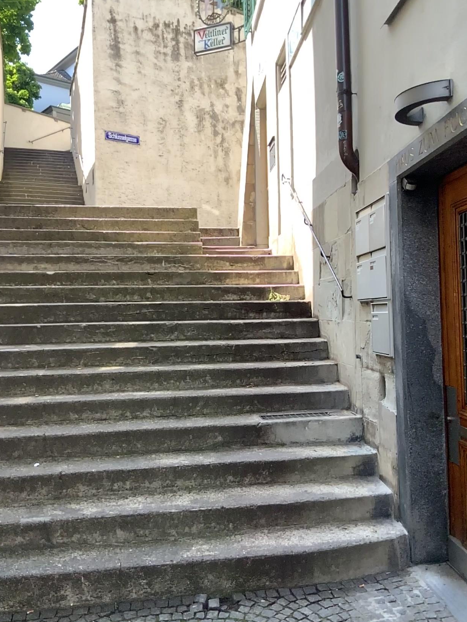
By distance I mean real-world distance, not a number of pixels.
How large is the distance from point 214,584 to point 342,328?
2229mm

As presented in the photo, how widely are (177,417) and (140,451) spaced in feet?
1.37

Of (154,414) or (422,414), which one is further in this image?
(154,414)

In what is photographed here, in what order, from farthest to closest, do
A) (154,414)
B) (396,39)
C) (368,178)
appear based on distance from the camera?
(154,414) > (368,178) > (396,39)

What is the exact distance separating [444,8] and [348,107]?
147cm

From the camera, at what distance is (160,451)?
3.87 meters

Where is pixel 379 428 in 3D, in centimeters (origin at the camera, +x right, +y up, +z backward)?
(92, -74, -382)

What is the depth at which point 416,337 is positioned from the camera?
11.1ft

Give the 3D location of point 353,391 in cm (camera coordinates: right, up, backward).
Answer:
(86, -58, -433)

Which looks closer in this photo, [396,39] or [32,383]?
[396,39]

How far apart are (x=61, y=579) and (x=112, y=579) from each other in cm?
25

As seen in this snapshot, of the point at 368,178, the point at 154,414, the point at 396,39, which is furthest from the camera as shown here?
the point at 154,414

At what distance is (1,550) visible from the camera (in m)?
3.12

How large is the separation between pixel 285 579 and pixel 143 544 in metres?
0.76

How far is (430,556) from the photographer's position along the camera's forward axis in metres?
3.39

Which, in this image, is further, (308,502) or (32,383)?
(32,383)

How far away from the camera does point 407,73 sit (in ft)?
10.3

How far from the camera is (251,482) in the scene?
3.69 m

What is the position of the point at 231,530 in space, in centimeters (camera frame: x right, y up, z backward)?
(-1, -121, -334)

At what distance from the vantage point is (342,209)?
14.8ft

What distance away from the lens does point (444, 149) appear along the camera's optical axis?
111 inches

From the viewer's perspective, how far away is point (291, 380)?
15.4 ft

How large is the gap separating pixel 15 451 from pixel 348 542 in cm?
207
